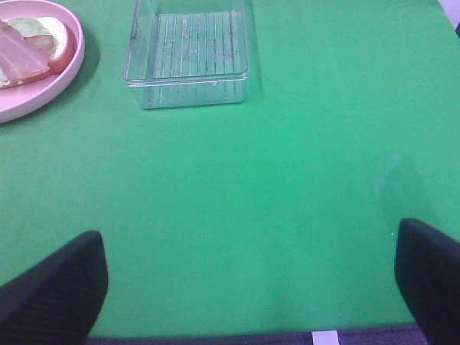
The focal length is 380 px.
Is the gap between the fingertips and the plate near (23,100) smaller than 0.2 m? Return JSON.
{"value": false}

